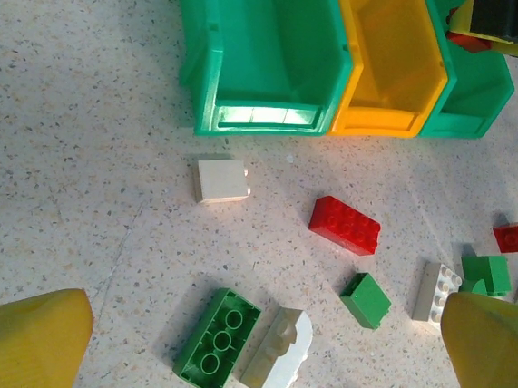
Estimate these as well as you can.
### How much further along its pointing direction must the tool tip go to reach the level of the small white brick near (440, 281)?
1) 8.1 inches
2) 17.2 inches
1

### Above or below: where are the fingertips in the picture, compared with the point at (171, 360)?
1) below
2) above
2

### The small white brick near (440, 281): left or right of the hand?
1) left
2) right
2

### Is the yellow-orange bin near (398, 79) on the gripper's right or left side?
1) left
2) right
2

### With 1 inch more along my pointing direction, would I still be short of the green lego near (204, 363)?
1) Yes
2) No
1

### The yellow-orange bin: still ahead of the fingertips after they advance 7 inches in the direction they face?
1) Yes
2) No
1

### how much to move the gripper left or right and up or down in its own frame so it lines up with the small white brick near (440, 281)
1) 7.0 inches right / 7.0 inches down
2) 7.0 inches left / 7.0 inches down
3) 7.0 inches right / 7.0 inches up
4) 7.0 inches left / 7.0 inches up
1

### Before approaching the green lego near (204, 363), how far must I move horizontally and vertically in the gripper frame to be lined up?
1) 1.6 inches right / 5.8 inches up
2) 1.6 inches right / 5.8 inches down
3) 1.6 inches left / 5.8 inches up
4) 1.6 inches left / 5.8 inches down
4

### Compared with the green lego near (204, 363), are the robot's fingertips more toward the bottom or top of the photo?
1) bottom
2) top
2

